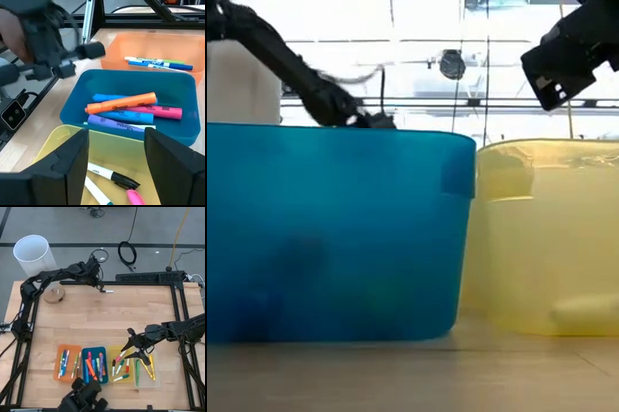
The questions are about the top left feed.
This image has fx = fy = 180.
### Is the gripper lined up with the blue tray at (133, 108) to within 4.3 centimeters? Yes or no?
No

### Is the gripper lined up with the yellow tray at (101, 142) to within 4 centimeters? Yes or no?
No

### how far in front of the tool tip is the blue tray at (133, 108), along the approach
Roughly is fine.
19 centimeters

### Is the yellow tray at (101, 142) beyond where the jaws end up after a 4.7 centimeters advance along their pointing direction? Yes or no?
Yes

